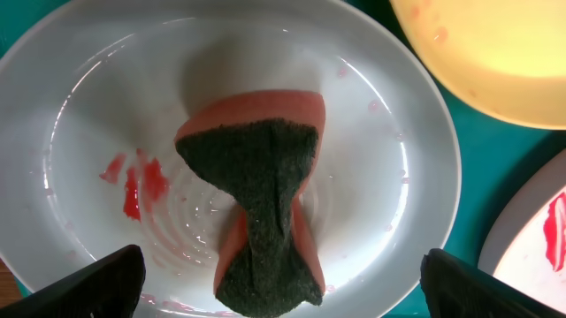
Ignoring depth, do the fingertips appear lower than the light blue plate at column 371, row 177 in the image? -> Yes.
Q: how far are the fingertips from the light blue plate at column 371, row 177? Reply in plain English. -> Right now, the light blue plate at column 371, row 177 is 0.062 m from the gripper tips.
